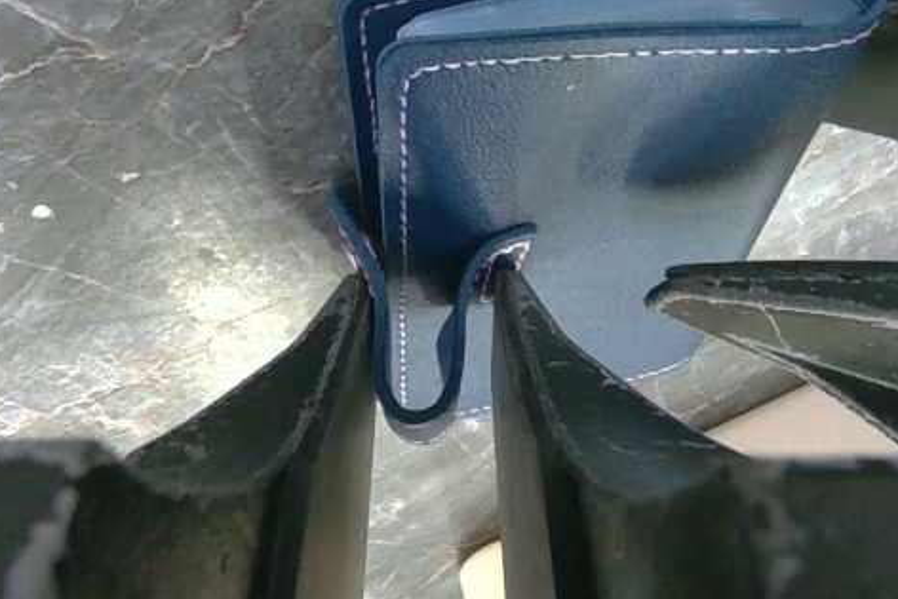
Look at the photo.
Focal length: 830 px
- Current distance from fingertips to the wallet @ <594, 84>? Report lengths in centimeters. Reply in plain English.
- The fingertips are 5.3 cm from the wallet @ <594, 84>.
